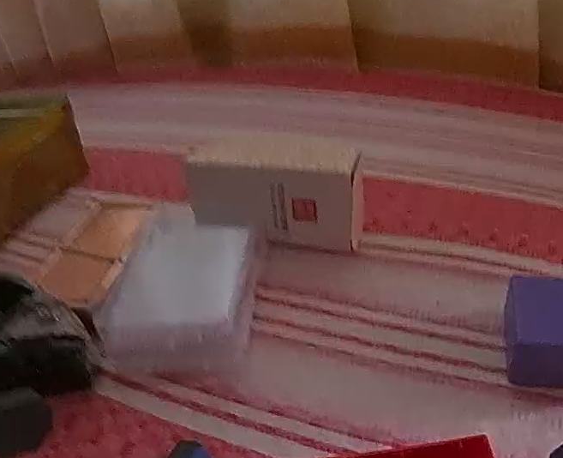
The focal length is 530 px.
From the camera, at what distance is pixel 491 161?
289mm

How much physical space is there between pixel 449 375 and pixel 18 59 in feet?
2.005

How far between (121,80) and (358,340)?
42.6cm

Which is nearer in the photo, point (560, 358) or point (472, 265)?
point (560, 358)

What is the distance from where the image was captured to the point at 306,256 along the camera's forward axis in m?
0.233

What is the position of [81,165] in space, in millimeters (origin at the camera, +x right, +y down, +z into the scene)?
(-135, -45, 335)

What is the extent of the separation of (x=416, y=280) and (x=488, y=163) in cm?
11.6

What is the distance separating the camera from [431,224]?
0.241 meters

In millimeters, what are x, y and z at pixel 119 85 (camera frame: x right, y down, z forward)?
(-165, -145, 498)

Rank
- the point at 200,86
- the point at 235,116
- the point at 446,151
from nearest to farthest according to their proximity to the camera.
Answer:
the point at 446,151
the point at 235,116
the point at 200,86

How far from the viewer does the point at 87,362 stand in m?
0.181

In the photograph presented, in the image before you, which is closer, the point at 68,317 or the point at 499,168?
the point at 68,317

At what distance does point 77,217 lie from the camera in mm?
293

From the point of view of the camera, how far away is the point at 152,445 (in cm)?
16.1

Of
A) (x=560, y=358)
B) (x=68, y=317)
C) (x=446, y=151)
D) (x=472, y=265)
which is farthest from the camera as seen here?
(x=446, y=151)

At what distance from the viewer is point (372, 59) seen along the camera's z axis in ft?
1.430

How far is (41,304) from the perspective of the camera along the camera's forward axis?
0.182 m

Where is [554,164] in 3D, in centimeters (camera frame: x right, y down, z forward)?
(15.9, -4.3, 28.1)

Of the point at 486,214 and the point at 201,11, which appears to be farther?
the point at 201,11

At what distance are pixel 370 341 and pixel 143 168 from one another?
0.205 meters

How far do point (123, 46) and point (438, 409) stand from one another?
480 mm

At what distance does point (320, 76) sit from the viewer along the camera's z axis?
43.5cm

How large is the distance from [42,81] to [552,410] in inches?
24.22
